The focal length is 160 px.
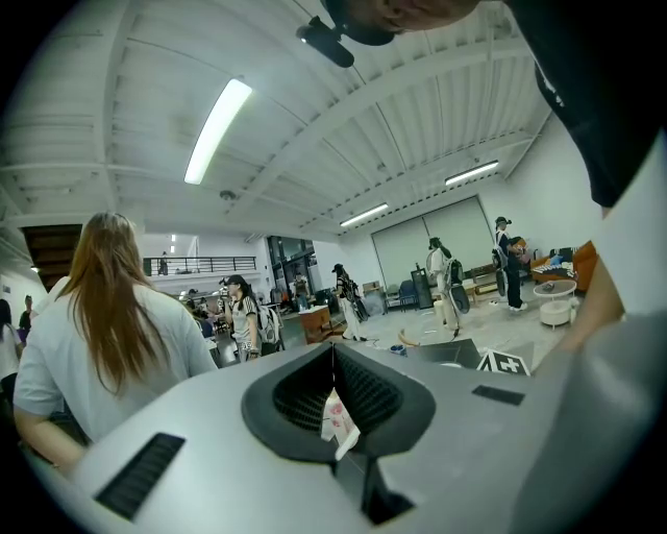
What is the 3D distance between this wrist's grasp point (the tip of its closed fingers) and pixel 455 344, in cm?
87.6

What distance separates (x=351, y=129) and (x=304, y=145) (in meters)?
0.618

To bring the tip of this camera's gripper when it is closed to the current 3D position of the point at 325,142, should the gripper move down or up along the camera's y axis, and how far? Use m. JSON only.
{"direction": "up", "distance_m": 1.590}

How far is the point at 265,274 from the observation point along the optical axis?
16.806ft

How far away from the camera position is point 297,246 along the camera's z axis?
4.812m

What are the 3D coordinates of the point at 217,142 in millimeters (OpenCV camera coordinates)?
(-977, -1046, 936)

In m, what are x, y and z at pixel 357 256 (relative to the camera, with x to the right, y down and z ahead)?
(0.759, -0.327, 4.837)

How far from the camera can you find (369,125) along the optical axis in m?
1.482

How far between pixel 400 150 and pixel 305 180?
156.8 centimetres

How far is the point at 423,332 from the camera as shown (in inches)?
99.44

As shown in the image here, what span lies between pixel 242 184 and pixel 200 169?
34.99 inches

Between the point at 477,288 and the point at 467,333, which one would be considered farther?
the point at 477,288

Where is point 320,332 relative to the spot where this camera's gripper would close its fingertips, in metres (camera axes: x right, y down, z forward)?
(-0.323, 1.532, 3.516)

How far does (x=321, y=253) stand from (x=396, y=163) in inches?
124.44

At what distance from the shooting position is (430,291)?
381.1cm

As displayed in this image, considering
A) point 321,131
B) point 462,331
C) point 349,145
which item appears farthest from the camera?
point 462,331

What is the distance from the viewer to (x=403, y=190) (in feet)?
10.699

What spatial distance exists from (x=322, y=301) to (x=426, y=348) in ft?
13.696

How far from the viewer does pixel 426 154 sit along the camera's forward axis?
83.70 inches

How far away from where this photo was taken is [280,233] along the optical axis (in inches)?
138.56

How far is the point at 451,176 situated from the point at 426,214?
181.5cm

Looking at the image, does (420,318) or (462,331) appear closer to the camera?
(462,331)

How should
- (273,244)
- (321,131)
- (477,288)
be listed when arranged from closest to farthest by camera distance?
(321,131)
(477,288)
(273,244)

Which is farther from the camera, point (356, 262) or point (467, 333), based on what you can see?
point (356, 262)

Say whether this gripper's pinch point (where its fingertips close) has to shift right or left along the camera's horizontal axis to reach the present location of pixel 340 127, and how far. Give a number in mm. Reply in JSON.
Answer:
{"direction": "right", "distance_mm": 69}

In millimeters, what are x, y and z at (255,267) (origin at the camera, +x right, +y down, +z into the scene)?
(-2704, 34, 5160)

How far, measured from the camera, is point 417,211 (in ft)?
13.259
